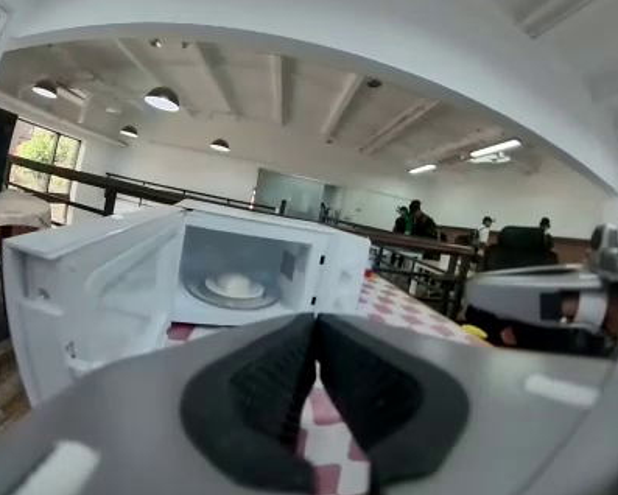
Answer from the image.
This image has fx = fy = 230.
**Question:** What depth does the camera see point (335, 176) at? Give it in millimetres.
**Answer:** Roughly 4844 millimetres from the viewpoint.

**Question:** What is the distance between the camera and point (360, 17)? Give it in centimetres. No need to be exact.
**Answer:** Depth: 117 centimetres.

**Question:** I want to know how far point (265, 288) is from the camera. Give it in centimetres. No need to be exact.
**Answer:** Maybe 69 centimetres.

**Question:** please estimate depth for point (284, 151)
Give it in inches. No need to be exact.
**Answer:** The camera is 181 inches from point (284, 151).

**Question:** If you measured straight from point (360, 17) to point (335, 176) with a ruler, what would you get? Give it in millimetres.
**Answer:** approx 3682 millimetres

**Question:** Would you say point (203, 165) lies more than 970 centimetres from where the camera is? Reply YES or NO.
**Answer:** NO

